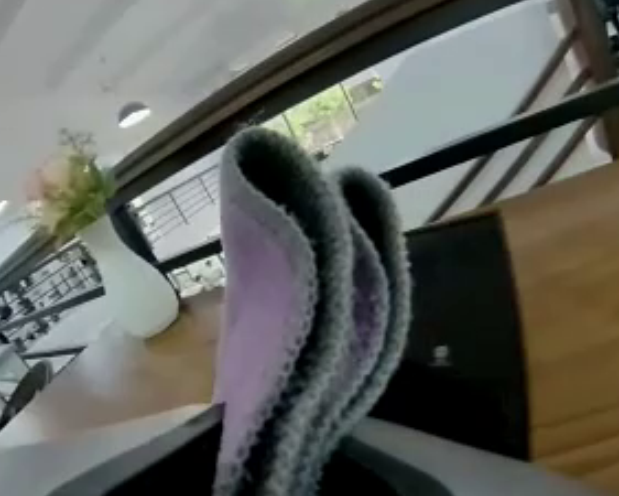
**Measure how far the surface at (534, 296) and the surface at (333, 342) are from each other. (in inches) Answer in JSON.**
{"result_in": 9.4}

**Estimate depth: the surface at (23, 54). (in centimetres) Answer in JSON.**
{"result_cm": 328.8}

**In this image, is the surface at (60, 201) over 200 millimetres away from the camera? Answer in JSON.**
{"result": true}

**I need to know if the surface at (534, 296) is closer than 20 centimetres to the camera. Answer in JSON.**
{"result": false}

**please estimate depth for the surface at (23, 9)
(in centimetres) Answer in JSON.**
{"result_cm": 262.3}

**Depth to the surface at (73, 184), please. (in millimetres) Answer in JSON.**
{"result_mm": 372}

